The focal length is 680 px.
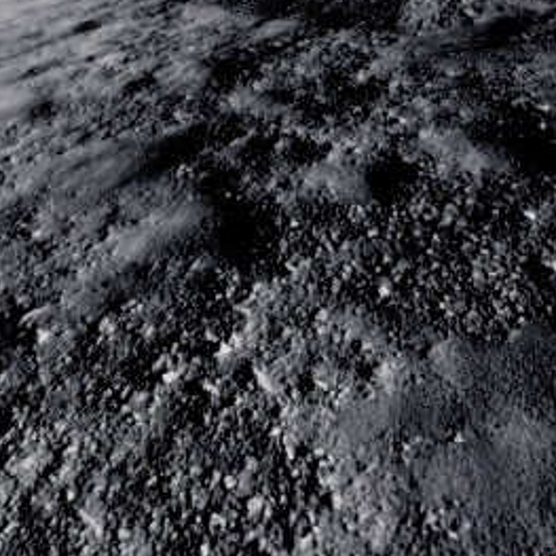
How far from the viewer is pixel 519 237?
386 cm

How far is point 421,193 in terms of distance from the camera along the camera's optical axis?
4.48 meters

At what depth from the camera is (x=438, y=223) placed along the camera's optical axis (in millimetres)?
4122

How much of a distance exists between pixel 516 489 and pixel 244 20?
8907 millimetres

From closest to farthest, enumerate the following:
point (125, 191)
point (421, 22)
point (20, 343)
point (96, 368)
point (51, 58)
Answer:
point (96, 368)
point (20, 343)
point (125, 191)
point (421, 22)
point (51, 58)

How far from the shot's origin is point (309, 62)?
7.51 metres

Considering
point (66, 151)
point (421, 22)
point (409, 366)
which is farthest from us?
point (421, 22)

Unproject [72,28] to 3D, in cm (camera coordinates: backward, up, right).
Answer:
(-1068, 414, -340)

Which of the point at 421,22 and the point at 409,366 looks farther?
the point at 421,22

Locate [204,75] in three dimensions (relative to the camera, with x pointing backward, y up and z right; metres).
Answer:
(-7.66, 2.37, -0.87)

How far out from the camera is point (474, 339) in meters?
3.19

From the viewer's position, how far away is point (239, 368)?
3195 mm

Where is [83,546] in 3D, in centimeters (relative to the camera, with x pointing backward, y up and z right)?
(-245, -96, -71)

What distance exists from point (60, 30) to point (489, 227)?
9.02 meters

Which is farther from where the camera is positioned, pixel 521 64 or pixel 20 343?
pixel 521 64

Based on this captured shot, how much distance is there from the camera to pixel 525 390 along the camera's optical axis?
2.88m

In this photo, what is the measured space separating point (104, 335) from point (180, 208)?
1457mm

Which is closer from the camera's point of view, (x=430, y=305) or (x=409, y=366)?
(x=409, y=366)

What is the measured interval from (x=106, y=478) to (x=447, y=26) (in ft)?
23.1

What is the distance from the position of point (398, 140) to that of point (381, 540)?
11.7 feet

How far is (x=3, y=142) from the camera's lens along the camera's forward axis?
21.4 ft

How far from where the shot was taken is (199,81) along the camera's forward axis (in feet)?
24.5

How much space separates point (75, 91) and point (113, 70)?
0.82 metres
